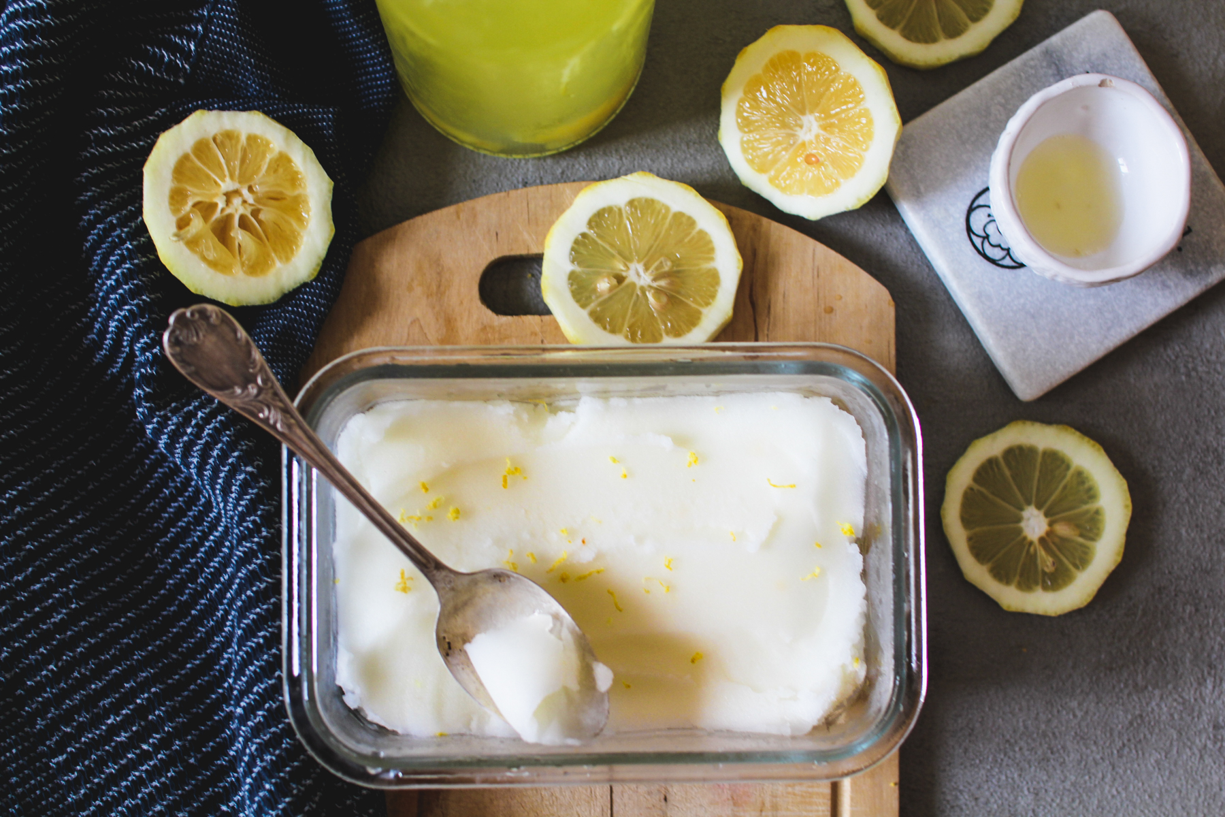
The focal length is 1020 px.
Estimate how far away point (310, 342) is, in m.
0.339
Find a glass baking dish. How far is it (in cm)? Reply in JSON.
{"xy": [620, 749], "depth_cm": 31.0}
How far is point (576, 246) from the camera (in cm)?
33.9
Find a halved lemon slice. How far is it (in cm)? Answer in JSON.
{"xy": [808, 122], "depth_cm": 35.4}
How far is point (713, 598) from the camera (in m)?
0.307
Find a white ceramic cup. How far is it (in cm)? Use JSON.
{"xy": [1123, 145], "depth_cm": 35.6}
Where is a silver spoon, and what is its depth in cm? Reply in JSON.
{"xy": [456, 591], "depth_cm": 29.9}
